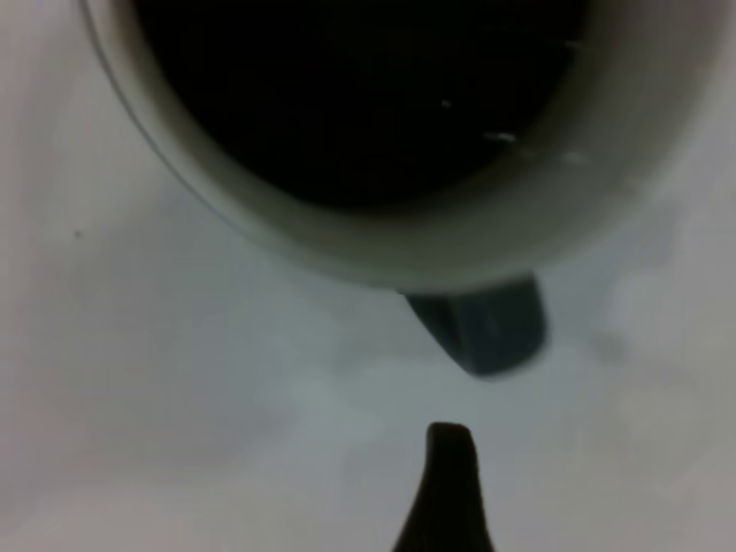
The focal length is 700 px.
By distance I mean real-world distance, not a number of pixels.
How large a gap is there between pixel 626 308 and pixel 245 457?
0.442 feet

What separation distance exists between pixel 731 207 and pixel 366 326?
0.127 metres

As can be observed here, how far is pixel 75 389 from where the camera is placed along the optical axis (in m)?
0.198

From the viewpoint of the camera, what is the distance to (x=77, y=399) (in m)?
0.199

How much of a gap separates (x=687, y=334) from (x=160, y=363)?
0.585 ft

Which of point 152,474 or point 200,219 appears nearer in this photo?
point 200,219

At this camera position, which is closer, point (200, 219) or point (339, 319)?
point (200, 219)

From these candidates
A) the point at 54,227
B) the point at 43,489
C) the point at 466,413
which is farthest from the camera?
the point at 466,413

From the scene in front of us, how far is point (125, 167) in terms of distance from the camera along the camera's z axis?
0.178 m

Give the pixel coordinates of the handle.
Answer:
(483, 328)

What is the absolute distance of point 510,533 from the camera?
0.869 feet

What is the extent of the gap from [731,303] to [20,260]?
0.228 meters

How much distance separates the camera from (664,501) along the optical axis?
0.919ft

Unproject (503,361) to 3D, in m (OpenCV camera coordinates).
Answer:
(0.047, 0.026, 0.232)

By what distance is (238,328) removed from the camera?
203 millimetres

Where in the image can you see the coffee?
(357, 92)

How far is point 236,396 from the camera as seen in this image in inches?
8.34

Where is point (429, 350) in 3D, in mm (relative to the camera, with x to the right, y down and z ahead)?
(22, 22, 223)

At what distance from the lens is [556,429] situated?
9.86 inches
